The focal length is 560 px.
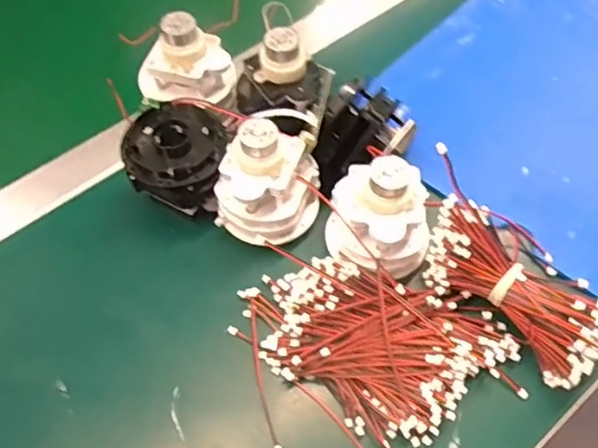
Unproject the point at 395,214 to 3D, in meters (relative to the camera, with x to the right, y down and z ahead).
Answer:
(0.060, -0.004, 0.347)

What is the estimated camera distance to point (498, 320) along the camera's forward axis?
1.209ft

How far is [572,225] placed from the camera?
0.41 m

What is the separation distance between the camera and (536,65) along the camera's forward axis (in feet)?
1.64

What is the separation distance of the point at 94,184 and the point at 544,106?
0.37 m

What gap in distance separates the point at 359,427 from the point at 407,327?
0.225 ft

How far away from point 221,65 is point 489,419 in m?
0.30

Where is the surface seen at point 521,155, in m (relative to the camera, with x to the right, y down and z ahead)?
(0.175, -0.052, 0.444)

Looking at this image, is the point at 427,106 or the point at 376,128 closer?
the point at 376,128

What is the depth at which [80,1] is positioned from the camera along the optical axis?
93.7 centimetres

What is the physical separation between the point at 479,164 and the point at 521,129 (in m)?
0.06

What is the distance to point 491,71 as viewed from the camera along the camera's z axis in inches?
19.57

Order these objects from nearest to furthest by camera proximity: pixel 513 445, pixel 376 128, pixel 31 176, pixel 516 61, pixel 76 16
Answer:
pixel 513 445 < pixel 376 128 < pixel 31 176 < pixel 516 61 < pixel 76 16

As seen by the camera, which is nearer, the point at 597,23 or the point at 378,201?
the point at 378,201

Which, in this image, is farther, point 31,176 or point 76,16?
point 76,16

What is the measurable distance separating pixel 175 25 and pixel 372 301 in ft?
0.75

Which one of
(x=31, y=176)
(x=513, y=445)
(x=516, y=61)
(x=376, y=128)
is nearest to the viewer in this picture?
(x=513, y=445)

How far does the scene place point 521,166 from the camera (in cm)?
43.7

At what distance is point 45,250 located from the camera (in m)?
0.42

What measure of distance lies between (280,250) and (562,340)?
7.47 inches

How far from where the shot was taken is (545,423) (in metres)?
0.33

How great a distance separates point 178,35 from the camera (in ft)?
1.33

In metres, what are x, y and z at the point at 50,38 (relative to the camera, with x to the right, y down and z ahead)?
(-0.385, -0.283, 0.929)
